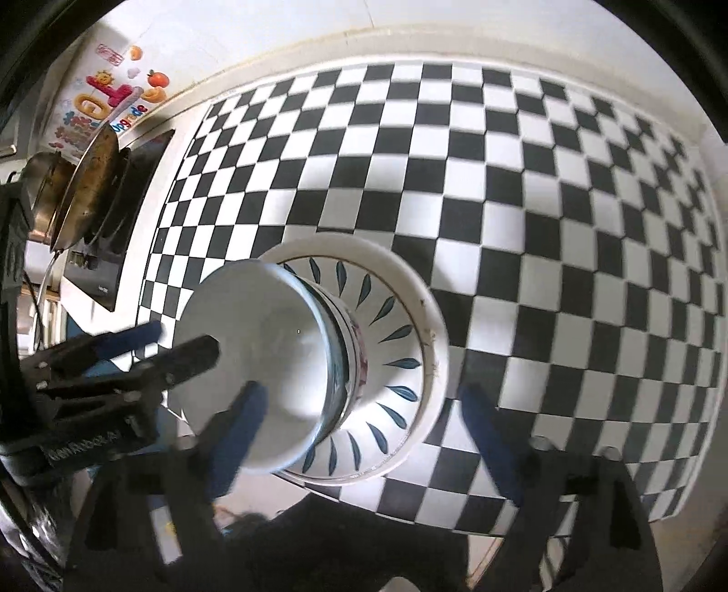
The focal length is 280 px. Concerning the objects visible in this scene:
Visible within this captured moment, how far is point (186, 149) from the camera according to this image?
349mm

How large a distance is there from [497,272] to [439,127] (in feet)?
0.50

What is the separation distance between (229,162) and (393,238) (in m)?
0.25

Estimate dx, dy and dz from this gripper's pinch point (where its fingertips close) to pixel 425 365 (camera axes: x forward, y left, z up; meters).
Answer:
(0.037, -0.037, 0.003)

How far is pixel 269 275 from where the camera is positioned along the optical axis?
12.9cm

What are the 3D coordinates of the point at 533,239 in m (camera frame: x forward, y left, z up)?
(0.190, -0.136, 0.056)

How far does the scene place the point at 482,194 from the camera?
0.21m

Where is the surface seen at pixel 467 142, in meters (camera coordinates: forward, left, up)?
(0.214, -0.097, 0.155)

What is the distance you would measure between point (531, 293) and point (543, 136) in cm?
16.3

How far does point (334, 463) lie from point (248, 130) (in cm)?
40.0

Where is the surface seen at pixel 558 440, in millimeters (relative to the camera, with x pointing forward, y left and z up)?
(164, -154, -102)

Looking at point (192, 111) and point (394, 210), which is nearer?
point (394, 210)

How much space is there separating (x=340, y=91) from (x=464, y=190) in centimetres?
20.9

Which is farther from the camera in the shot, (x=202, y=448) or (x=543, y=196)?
(x=543, y=196)

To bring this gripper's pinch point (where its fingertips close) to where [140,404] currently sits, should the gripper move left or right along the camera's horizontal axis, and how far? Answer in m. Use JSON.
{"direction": "left", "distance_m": 0.094}

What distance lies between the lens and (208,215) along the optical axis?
0.29 meters

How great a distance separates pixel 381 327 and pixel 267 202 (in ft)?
0.61

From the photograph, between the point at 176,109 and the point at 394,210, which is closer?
the point at 394,210

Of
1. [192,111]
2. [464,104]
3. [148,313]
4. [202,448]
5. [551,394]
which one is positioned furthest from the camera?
[192,111]

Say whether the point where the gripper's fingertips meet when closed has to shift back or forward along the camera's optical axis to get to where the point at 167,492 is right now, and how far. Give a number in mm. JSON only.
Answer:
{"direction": "back", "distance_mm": 69}

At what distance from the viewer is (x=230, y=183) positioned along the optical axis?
291 mm

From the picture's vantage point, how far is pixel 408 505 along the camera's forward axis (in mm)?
190

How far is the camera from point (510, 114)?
8.03 inches

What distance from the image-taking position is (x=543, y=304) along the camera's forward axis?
182 millimetres

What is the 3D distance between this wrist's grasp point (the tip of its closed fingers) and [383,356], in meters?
0.06

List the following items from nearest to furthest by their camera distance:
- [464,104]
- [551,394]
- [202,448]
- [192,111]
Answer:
[202,448] < [551,394] < [464,104] < [192,111]

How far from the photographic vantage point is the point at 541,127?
194 mm
